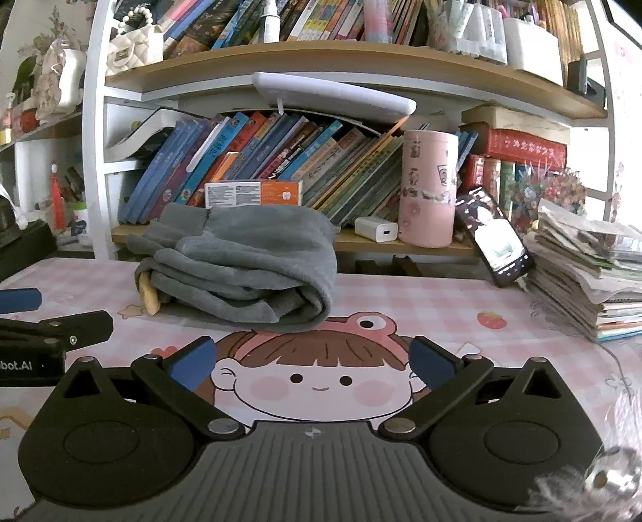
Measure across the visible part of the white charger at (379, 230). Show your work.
Actual size ≈ 6.5 cm
Endpoints: (354, 224), (397, 235)
Apparent size = √((397 - 354)² + (235 - 224)²) = 44 px
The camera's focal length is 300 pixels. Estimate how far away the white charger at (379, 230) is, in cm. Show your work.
Depth = focal length · actual size / apparent size = 300 · 6.5 / 44 = 44.3 cm
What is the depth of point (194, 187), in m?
0.478
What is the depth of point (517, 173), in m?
0.401
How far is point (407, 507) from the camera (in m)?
0.034
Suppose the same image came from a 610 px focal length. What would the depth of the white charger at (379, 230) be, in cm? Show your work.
Depth = focal length · actual size / apparent size = 610 · 6.5 / 44 = 90.1 cm
